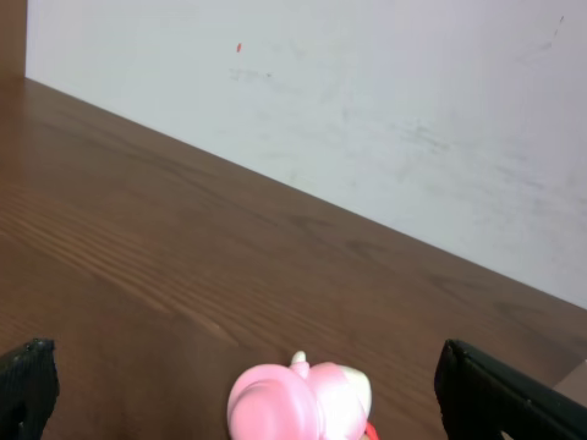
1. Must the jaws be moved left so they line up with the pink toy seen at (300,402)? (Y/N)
N
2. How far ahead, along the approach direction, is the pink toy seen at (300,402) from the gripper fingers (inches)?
Close to 3.6 inches.
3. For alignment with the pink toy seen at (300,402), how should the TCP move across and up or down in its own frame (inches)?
Move 1.4 inches to the right and 5.0 inches down.
